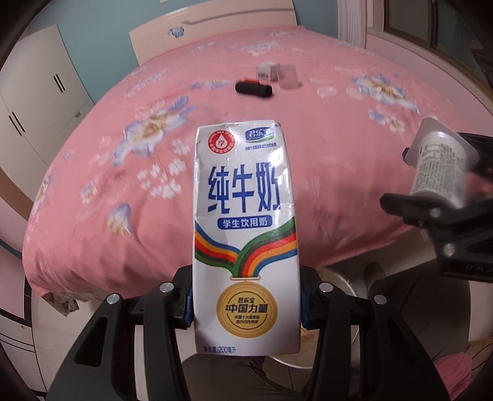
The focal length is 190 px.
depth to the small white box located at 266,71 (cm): 38.2
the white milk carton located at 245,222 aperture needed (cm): 4.5
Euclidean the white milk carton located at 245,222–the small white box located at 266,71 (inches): 17.8
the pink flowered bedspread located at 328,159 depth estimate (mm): 230
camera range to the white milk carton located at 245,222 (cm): 8.3
